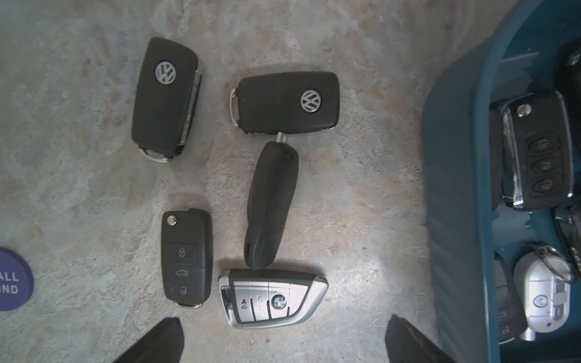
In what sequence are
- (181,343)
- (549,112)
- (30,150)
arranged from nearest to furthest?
1. (181,343)
2. (549,112)
3. (30,150)

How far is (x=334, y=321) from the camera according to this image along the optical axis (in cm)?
17.3

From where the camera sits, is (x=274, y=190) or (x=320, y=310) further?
(x=320, y=310)

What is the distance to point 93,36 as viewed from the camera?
150 mm

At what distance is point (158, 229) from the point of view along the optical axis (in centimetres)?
16.5

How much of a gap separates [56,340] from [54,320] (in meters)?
0.017

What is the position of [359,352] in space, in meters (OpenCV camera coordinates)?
(0.054, 0.125, 0.176)

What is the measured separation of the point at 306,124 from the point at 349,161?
4.0 cm

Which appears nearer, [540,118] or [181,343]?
[181,343]

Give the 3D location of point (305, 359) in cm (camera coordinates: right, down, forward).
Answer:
(1.1, 13.1, 17.7)

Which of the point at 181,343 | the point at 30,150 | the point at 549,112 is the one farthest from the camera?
the point at 30,150

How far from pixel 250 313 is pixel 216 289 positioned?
1.23 inches

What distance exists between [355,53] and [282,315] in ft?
0.559

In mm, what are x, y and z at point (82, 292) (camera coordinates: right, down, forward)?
(-158, 79, 170)

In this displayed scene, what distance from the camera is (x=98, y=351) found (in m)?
0.176

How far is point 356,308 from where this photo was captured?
17.2cm

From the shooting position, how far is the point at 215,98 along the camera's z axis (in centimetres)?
15.4

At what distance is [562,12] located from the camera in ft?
0.400

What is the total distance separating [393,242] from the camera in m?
0.166

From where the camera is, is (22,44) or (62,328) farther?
(62,328)

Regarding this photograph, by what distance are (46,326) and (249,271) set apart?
6.66 inches

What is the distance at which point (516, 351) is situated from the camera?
0.566ft

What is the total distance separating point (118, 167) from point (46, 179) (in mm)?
53
